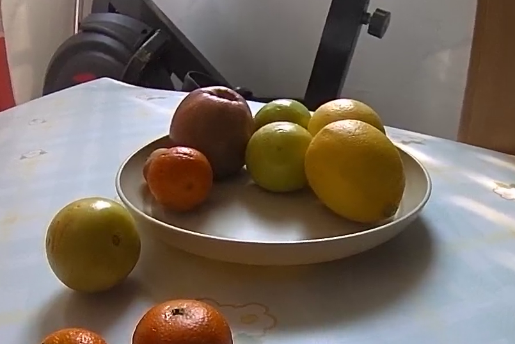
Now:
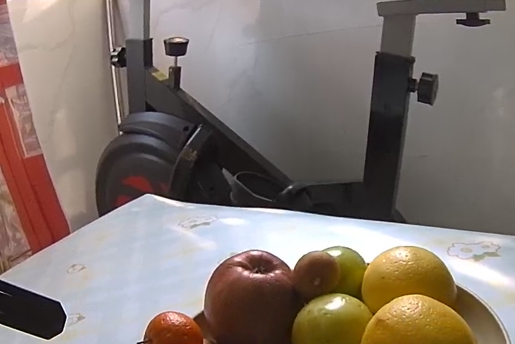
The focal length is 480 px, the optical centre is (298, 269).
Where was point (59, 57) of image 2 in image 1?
out of view
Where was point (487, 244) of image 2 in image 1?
[414, 137]
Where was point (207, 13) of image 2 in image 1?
out of view
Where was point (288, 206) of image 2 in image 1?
hidden
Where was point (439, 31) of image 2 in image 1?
out of view
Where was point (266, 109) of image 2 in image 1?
[220, 29]
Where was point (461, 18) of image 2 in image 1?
out of view
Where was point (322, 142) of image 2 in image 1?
[268, 66]
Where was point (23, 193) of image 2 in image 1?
out of view
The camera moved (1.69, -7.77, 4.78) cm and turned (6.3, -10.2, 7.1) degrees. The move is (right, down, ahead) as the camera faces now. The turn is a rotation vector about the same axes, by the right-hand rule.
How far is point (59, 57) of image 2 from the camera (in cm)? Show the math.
In image 1: out of view, so can't triangulate
Depth by eye: about 112.7 cm
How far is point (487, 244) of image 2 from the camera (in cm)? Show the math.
In image 1: (414, 137)
Lens distortion: too large to triangulate
Depth by eye: about 38.4 cm
